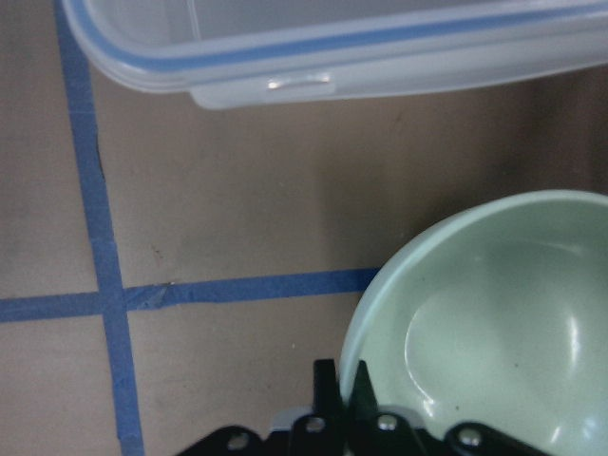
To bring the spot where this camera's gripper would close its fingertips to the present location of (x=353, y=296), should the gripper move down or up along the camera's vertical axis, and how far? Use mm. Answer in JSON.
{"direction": "up", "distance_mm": 29}

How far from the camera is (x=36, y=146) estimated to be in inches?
6.80

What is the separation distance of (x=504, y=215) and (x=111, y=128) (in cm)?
15.1

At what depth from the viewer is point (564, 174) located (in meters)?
0.186

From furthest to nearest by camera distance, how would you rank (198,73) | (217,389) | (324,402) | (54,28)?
(217,389), (54,28), (324,402), (198,73)

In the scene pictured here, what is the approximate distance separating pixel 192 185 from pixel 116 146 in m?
0.033

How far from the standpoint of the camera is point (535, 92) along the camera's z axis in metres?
0.180

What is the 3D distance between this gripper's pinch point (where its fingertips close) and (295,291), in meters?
0.045

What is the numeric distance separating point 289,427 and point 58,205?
5.06 inches

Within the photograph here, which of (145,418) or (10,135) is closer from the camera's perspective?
(10,135)

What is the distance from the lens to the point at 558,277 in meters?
0.175

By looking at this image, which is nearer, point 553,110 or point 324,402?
point 324,402

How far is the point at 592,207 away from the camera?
141 millimetres

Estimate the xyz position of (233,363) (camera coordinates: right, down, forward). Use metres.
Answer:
(-0.031, 0.058, 0.192)

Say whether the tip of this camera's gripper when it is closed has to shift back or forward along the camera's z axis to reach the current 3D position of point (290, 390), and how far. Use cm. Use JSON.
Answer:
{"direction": "forward", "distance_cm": 3.5}

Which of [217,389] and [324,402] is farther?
[217,389]

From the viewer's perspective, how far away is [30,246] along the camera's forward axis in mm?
179

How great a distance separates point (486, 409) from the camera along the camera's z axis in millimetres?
187

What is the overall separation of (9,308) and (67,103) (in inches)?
3.47

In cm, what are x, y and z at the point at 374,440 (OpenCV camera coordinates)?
(1.7, 5.1, 10.7)

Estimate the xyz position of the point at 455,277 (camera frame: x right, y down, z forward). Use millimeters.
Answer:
(60, 19, 177)

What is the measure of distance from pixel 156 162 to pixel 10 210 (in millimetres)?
61

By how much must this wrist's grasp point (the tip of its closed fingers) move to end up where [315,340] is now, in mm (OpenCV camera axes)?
(-8, -9, 32)

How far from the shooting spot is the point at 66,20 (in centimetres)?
16.6

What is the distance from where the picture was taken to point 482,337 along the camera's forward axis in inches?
7.13

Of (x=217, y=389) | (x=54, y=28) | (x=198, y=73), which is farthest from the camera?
(x=217, y=389)

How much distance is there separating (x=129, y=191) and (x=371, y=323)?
108 mm
